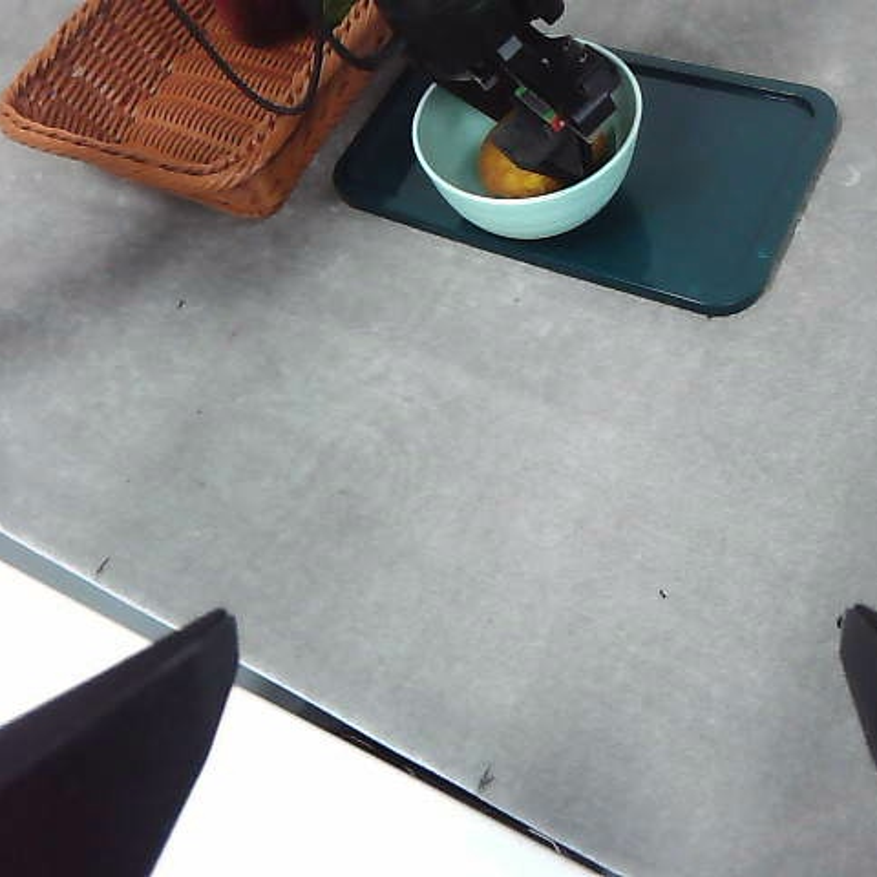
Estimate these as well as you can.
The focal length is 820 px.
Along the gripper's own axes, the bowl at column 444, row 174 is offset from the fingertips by 5.0 centimetres left, 4.3 centimetres up and 35.4 centimetres forward.
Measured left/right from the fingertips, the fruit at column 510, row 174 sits 1.5 centimetres left.
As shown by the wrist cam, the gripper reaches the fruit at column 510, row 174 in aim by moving up.
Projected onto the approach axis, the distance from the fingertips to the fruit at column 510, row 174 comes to 35.3 centimetres.
